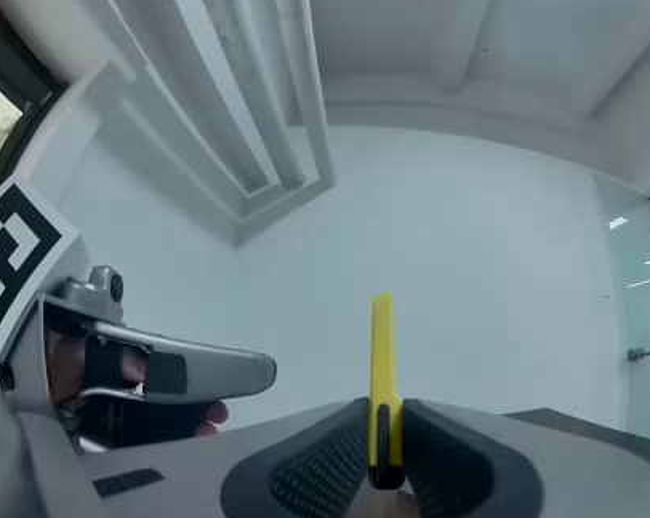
<question>How far from the camera would you say the point at <418, 69> is? Round it.</question>
<answer>around 6 feet</answer>
<question>please estimate depth for the point at <240, 231>
Round it.</question>
<answer>around 5 feet</answer>
<question>Depth to the point at <218, 119>, please. Round it.</question>
<answer>around 4 feet</answer>
<question>Estimate the distance between the camera and the point at <285, 229>. Round it.</question>
<answer>around 5 feet</answer>
<question>Is the point at <207, 354> more than 0.3 feet from where the picture was taken? True or false?</question>
<answer>true</answer>
<question>depth of the point at <589, 312>
Round it.</question>
<answer>around 3 feet</answer>
<question>What is the distance between the camera and the point at <388, 144>? Round it.</question>
<answer>around 5 feet</answer>
<question>I want to know how far the point at <240, 231> is from the point at <388, 144>. Round it.</question>
<answer>around 4 feet</answer>
